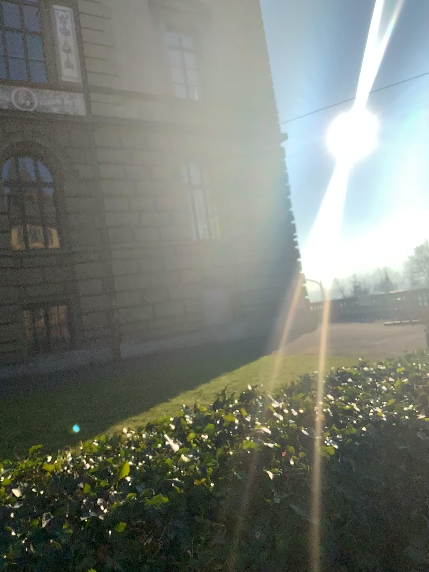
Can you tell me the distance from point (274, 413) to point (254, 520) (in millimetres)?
550

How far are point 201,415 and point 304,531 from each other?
24.2 inches

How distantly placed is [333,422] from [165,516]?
2.38 ft

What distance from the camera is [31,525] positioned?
115cm

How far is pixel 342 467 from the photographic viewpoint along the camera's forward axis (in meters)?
1.49

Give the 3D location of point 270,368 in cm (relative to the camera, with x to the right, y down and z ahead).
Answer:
(30, 47, 254)

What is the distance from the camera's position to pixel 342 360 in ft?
8.19

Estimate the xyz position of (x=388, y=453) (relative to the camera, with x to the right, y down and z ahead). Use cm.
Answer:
(58, 58, 160)

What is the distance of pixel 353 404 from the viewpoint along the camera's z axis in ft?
6.06

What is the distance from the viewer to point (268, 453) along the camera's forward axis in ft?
4.96

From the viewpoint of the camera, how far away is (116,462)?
1445 millimetres

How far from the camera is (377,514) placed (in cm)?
144

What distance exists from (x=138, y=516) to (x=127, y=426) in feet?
1.89

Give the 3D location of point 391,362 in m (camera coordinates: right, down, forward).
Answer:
(0.87, 0.40, 2.35)

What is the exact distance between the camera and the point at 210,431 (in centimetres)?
164

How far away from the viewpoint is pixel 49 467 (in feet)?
4.74
